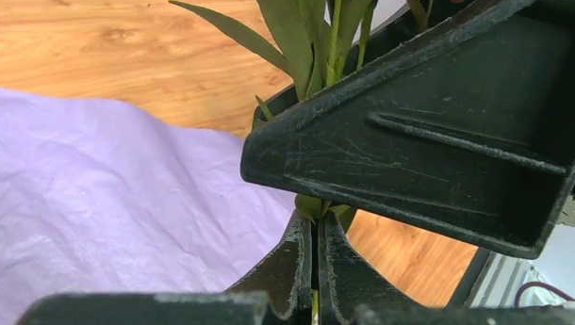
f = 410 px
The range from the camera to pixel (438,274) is 579 mm.
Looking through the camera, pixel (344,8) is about 123 mm away.
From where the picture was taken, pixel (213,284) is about 400 mm away.
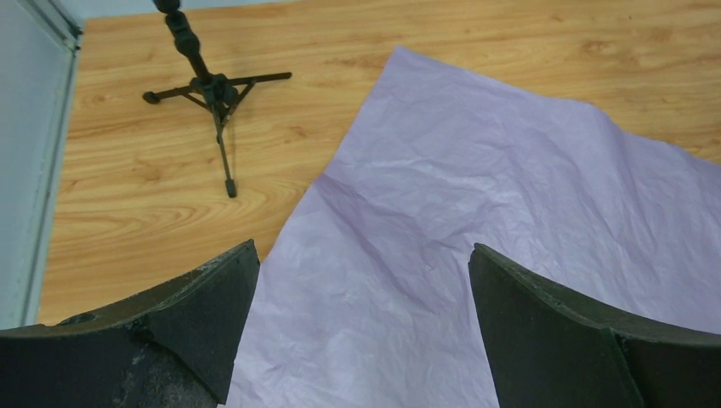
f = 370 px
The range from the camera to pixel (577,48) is 544 mm.
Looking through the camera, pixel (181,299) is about 87 mm away.
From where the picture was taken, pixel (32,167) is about 439 mm away.
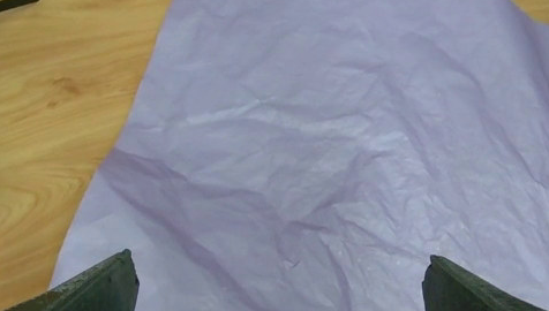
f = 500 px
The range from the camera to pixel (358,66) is 447 mm.
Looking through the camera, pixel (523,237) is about 396 mm away.
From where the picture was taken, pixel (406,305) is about 371 mm away.
